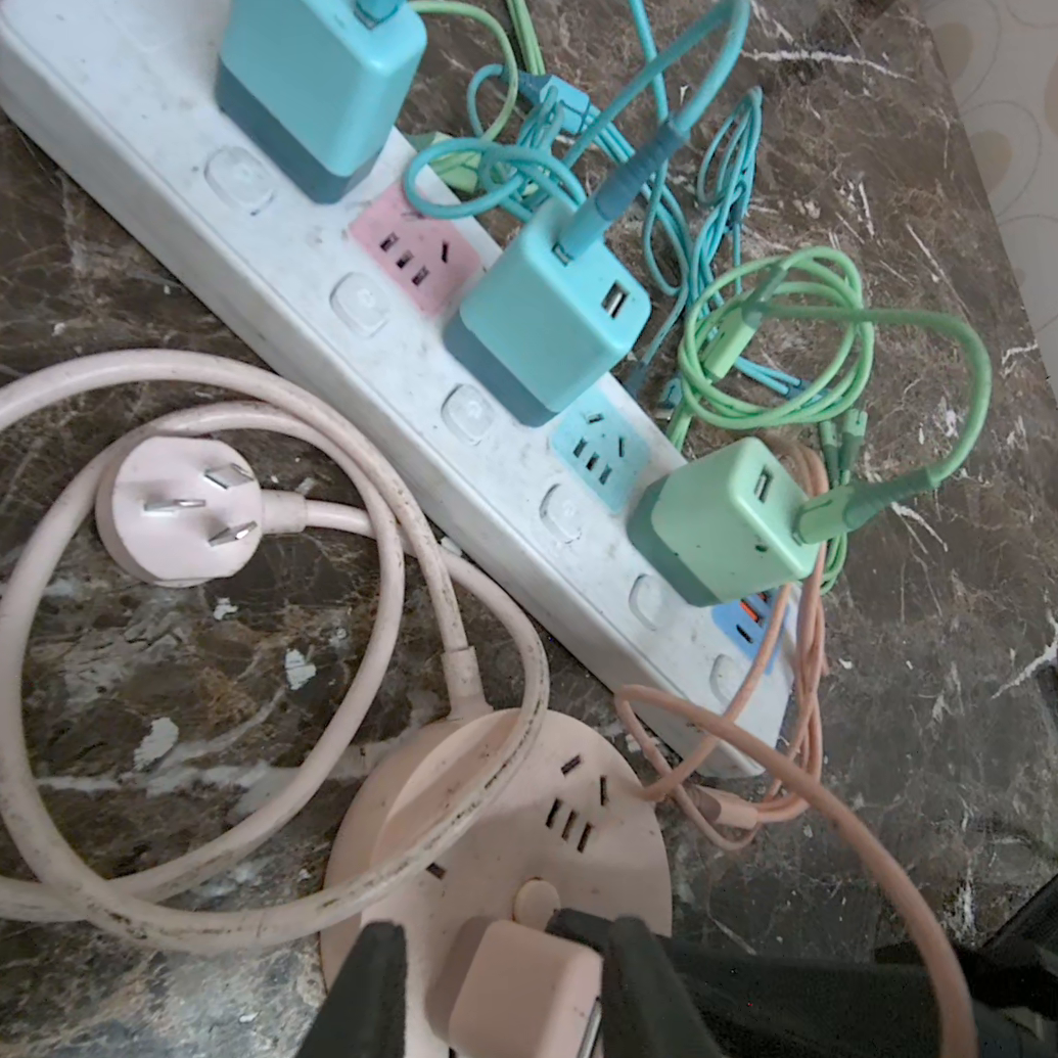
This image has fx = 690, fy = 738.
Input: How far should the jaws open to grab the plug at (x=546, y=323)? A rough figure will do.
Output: Approx. 5 centimetres
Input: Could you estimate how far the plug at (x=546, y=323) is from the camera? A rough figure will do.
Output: Approx. 18 centimetres
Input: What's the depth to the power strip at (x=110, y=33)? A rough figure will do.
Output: Approx. 17 centimetres
